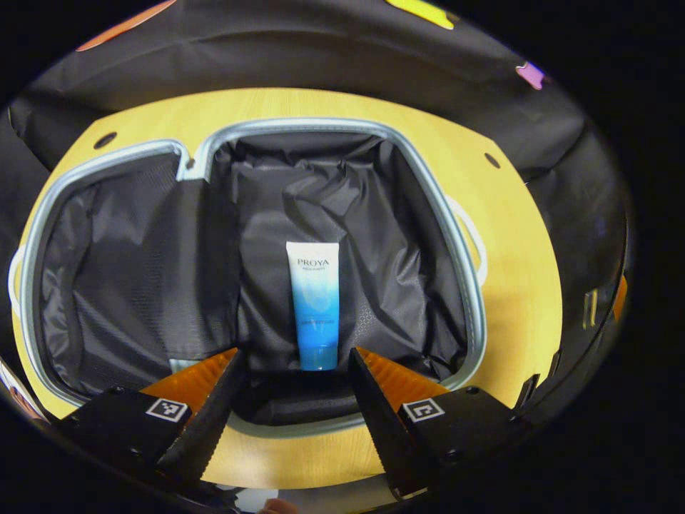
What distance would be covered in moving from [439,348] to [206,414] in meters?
0.21

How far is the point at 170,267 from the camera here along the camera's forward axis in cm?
12.2

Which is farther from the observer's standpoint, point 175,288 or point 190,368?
point 175,288

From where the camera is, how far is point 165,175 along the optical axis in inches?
5.84

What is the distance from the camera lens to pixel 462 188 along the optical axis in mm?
358

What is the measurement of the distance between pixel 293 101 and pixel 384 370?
1.547ft

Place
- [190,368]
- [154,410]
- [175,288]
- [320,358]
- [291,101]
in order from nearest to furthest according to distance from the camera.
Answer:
1. [154,410]
2. [190,368]
3. [175,288]
4. [320,358]
5. [291,101]

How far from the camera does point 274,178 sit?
23.3 centimetres

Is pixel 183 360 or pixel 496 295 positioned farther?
pixel 496 295

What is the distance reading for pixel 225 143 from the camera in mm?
186

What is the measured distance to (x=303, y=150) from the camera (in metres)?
0.24

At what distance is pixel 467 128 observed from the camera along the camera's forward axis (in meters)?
0.50

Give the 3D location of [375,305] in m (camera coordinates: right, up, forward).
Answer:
(0.034, -0.054, 0.219)

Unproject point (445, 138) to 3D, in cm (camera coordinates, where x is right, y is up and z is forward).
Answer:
(24.9, 30.1, 41.7)

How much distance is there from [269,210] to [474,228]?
0.32 m

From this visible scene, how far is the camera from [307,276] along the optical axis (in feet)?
0.61

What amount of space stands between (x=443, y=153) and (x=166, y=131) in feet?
1.65
